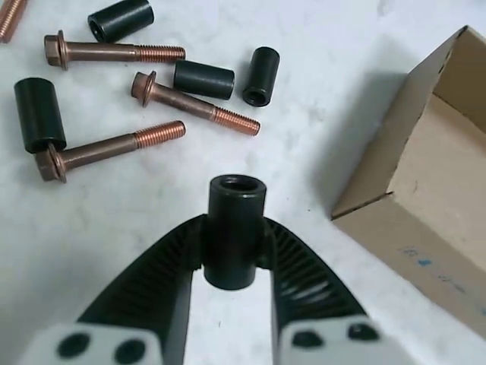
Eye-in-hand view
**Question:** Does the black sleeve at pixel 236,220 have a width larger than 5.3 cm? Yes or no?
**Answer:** no

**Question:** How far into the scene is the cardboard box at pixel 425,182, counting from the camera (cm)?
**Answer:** Looks like 22.5 cm.

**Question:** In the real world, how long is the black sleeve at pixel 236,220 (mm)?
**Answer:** Around 42 mm, longest side.

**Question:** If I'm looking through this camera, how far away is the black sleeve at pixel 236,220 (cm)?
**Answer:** Somewhere near 11.4 cm.

